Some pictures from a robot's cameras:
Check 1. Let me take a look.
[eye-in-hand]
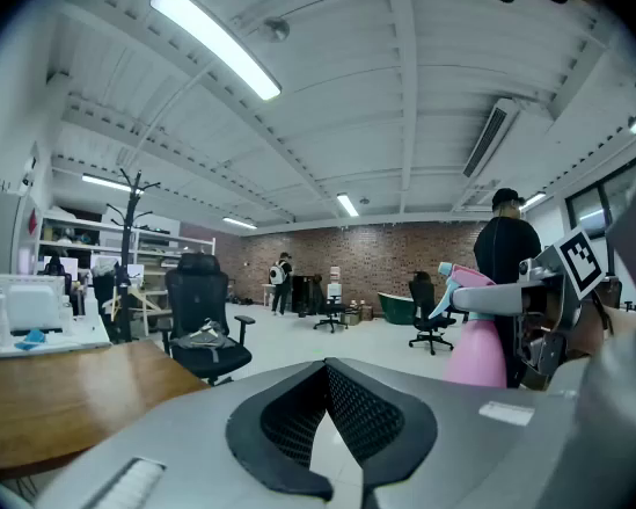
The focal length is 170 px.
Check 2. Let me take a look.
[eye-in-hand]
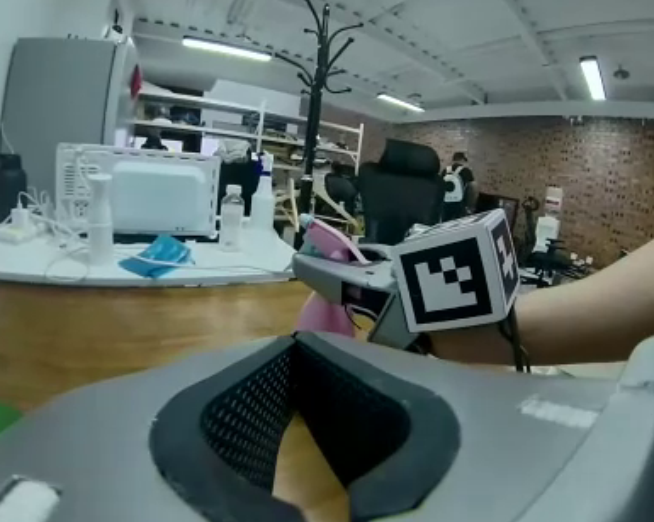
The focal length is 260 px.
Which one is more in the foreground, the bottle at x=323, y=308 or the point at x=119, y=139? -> Going with the bottle at x=323, y=308.
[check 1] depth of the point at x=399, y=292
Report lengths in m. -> Estimated at 3.81 m.
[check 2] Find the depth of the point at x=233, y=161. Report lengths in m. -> It's roughly 1.83 m from the lens.
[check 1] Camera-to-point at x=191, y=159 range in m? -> I'd estimate 2.21 m.
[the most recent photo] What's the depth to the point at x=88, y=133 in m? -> 0.66 m.
